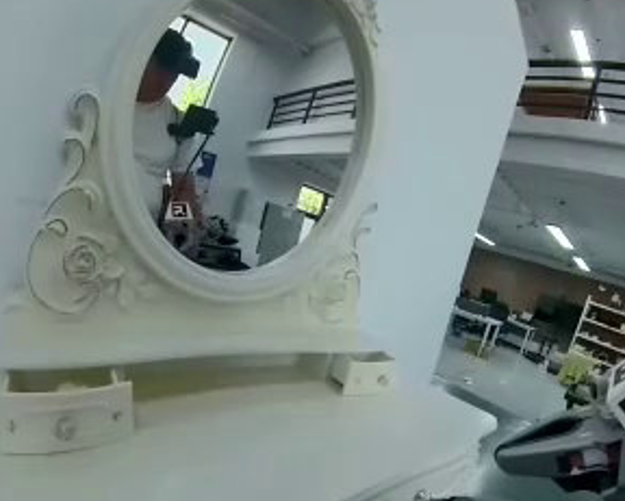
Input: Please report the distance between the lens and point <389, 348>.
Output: 1055 millimetres
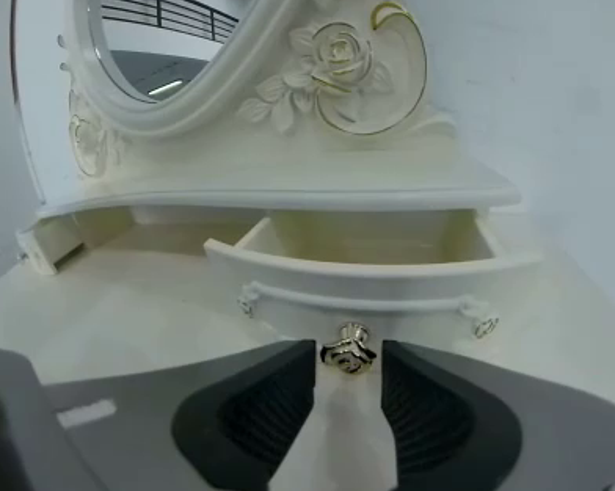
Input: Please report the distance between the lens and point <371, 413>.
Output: 114 millimetres
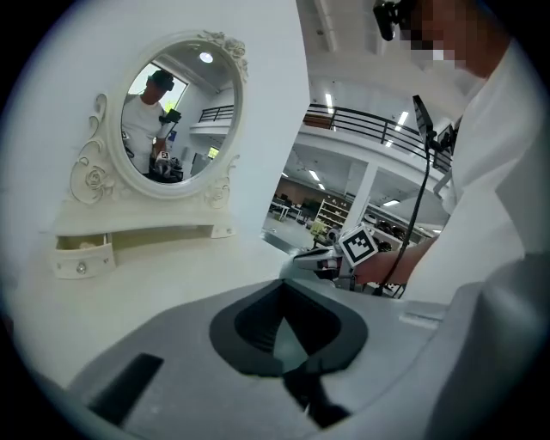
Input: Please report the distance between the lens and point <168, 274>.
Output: 293 millimetres
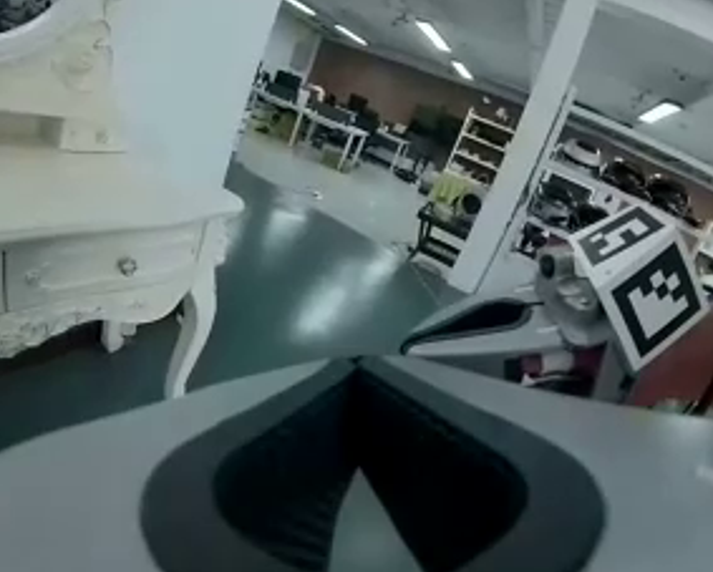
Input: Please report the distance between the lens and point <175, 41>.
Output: 885 millimetres
